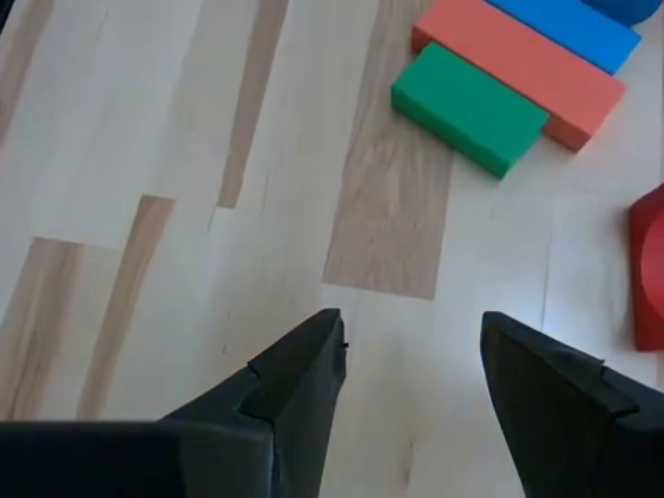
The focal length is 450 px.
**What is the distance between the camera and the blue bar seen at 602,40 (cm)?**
18.8 cm

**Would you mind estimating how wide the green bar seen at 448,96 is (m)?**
0.032 m

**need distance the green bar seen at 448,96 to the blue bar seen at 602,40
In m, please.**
0.070 m

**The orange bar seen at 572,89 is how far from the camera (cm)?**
18.3 cm

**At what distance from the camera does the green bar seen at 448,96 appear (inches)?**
7.3 in

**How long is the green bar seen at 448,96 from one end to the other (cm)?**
6.0 cm

